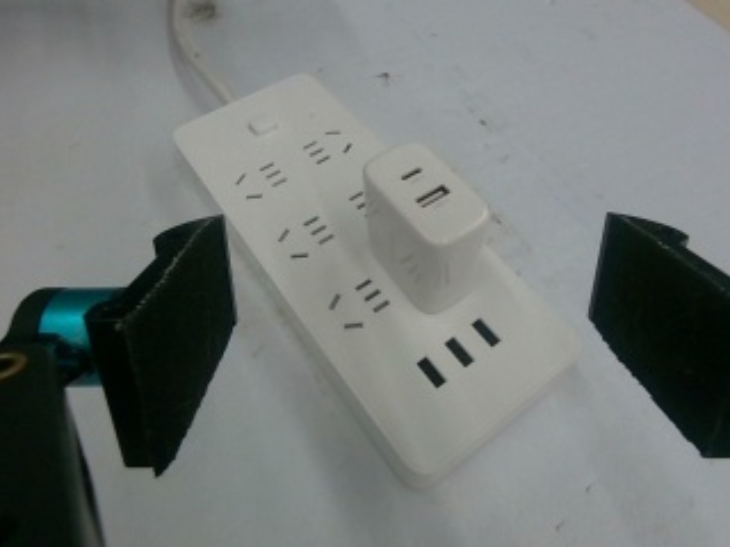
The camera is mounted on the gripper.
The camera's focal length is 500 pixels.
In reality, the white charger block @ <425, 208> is 2.4 inches wide.
